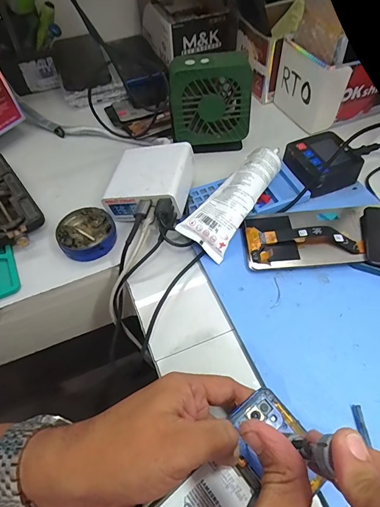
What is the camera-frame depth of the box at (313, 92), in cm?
47.3
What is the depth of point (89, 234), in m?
0.363
